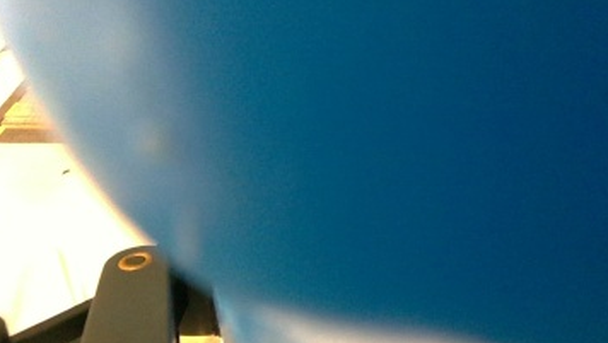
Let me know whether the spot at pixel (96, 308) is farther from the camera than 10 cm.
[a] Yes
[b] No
b

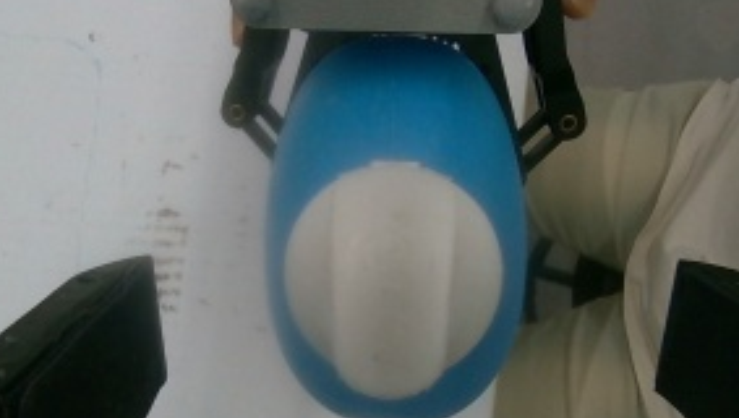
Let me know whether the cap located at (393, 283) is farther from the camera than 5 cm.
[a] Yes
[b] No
a

